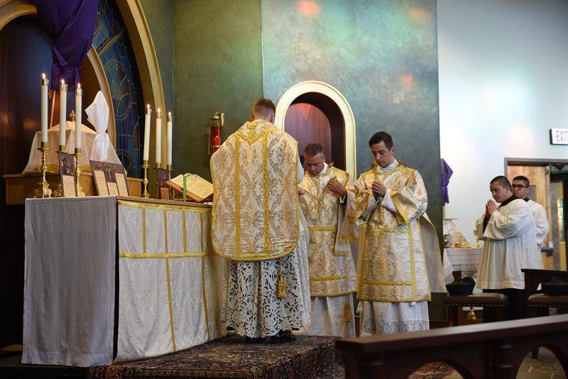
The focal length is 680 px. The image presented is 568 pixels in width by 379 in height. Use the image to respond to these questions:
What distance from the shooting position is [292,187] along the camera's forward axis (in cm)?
482

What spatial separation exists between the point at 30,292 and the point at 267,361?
4.95 feet

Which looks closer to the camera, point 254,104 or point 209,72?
point 254,104

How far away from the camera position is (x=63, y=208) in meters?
4.18

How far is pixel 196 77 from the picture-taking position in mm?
8188

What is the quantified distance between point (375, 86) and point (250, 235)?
4556mm

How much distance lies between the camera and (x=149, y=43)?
7508 mm

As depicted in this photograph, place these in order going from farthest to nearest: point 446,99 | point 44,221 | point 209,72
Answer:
point 446,99 > point 209,72 > point 44,221

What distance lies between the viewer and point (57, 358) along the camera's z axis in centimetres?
406

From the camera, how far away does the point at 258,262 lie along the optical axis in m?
4.78

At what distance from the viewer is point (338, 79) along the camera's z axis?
28.2 ft

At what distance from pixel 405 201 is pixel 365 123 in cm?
319

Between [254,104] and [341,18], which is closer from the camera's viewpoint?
[254,104]

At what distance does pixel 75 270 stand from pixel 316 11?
5445 mm

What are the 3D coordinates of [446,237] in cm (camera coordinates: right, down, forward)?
(236, 70, 995)

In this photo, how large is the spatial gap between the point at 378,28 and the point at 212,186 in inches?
172

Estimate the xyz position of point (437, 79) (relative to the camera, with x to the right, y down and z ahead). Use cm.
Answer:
(203, -147, 909)

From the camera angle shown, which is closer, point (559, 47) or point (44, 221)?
point (44, 221)

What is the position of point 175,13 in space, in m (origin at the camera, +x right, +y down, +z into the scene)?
(-1.32, -2.14, 8.30)

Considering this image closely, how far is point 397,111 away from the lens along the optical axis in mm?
8867

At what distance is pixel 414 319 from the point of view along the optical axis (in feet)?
18.7

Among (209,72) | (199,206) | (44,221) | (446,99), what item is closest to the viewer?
(44,221)

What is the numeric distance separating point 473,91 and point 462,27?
1.20 m
